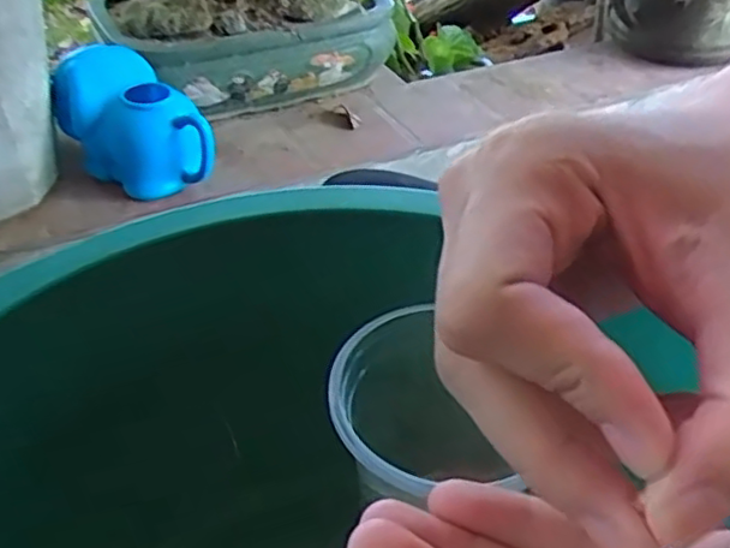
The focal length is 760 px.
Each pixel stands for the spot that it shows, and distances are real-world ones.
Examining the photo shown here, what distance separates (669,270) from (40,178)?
27.95 inches

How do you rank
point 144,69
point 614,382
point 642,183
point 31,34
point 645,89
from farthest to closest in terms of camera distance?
point 645,89 → point 144,69 → point 31,34 → point 642,183 → point 614,382

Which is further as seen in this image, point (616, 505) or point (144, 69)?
point (144, 69)

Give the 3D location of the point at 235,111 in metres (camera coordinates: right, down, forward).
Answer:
(-0.152, -0.192, 0.898)

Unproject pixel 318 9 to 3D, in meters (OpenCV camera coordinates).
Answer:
(-0.054, -0.312, 0.897)

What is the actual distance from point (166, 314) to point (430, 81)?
743 mm

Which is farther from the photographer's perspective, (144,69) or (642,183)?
(144,69)

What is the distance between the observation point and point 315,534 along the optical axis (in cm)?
38.4

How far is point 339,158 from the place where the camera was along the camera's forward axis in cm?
86.3

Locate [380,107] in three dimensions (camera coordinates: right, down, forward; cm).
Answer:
(1.9, -20.7, 94.8)

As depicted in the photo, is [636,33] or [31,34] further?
[636,33]

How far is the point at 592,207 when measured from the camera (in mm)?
166

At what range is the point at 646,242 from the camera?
0.167 m

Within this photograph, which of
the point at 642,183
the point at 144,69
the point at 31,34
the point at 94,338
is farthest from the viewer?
the point at 144,69

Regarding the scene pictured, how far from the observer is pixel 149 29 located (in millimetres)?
837

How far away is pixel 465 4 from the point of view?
4.347 feet

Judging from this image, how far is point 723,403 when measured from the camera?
14.6 cm

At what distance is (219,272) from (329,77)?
63.4 cm

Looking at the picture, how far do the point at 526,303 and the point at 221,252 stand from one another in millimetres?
208

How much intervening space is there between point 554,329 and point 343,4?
818 mm

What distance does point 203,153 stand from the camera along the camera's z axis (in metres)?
0.769

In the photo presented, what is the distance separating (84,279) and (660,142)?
0.229 meters

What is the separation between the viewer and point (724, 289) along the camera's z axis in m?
0.159
